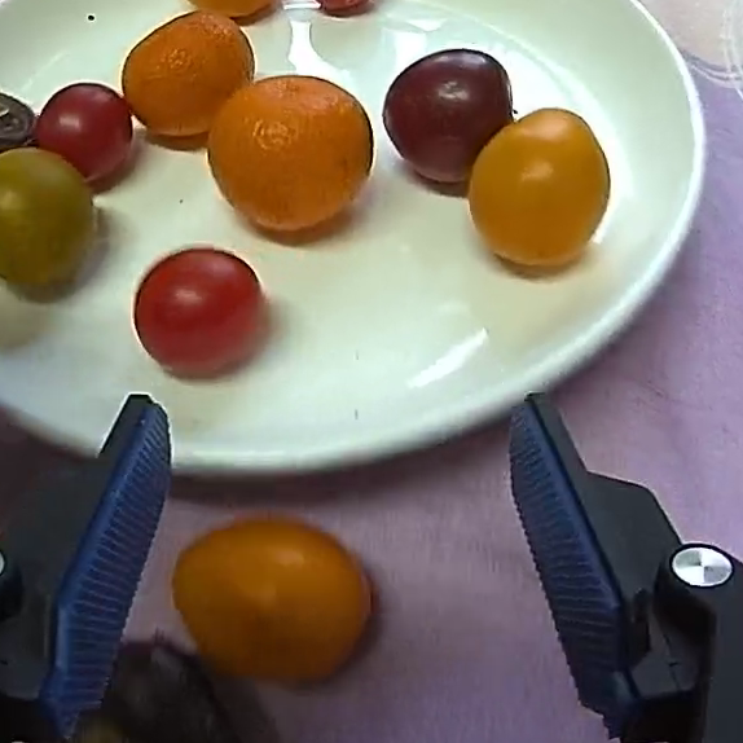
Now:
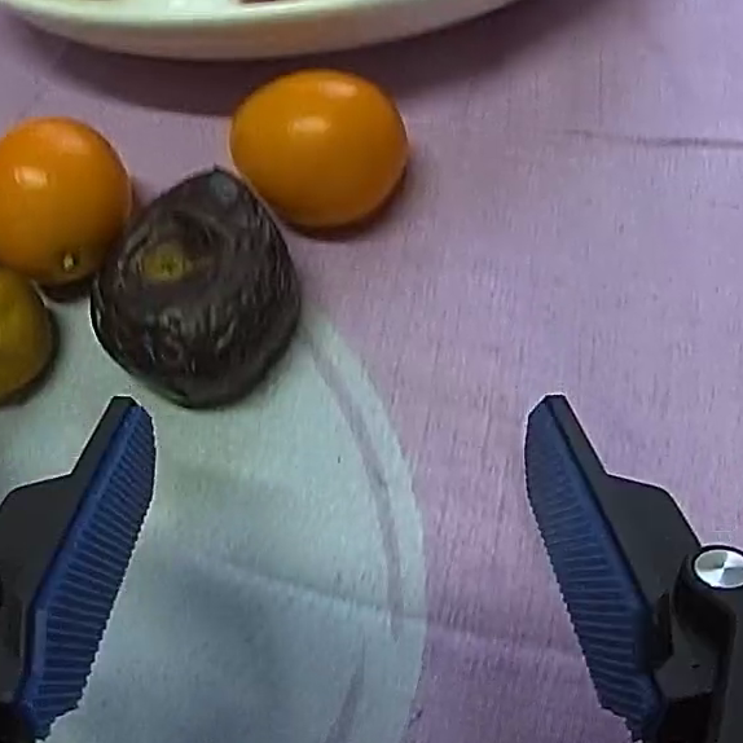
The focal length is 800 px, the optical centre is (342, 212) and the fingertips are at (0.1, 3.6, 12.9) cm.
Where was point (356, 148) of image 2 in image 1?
[311, 610]
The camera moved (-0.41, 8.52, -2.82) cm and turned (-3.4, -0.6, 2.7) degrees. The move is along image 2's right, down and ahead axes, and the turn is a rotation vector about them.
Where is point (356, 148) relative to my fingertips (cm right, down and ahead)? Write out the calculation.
Match in image 1: (311, 610)
Lens distortion: too large to triangulate
Depth ≈ 16.9 cm
Right of the camera = (x - centre x) · depth / focal length = (356 - 342) · 16.9 / 800 = 0.3 cm
Down from the camera = (y - centre y) · depth / focal length = (148 - 212) · 16.9 / 800 = -1.4 cm
From the fingertips = (right, down, depth) - fingertips = (0.3, -1.4, 16.9) - (0.1, 3.6, 12.9) = (0.2, -5.0, 4.0) cm
Between the fingers? no
